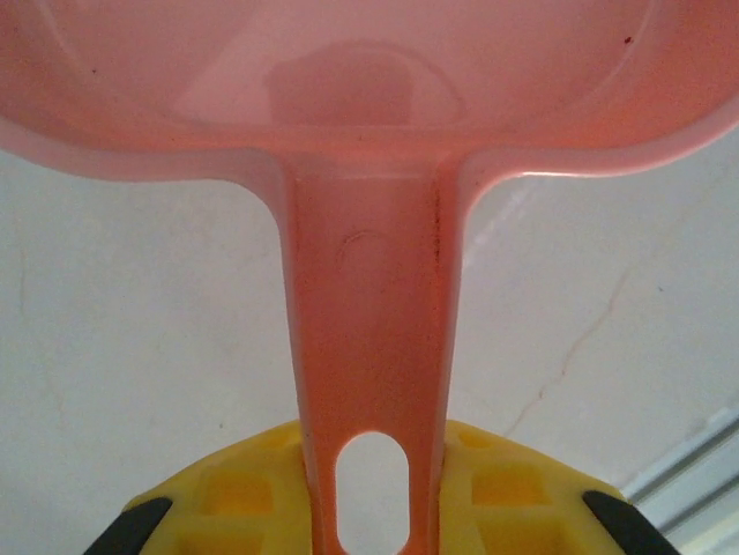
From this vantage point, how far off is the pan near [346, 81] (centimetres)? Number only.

11

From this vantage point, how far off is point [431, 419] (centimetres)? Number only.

7

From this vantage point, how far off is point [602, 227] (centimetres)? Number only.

15

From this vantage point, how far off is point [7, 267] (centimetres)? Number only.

15

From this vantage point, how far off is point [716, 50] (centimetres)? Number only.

8

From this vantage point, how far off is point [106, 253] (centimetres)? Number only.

15

